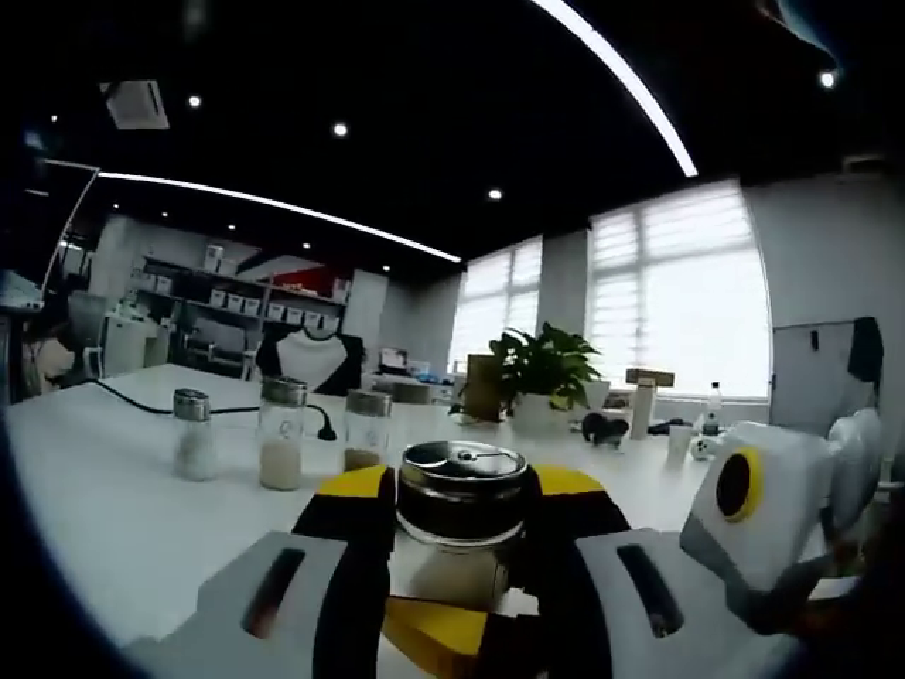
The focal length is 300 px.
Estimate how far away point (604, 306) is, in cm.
252.3
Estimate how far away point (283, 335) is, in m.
1.110
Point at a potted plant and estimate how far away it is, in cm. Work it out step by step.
Location: (545, 368)
Endpoints: (500, 386), (590, 365)
Span in pixels = √((590 − 500)² + (386 − 365)²) = 92 px
True span ≈ 30.1 cm
Distance = focal length × true span / span in pixels = 300 × 30.1 / 92 = 98.2 cm
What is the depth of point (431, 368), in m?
4.971
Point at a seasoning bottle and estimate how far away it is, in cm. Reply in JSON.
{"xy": [284, 395], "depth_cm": 25.9}
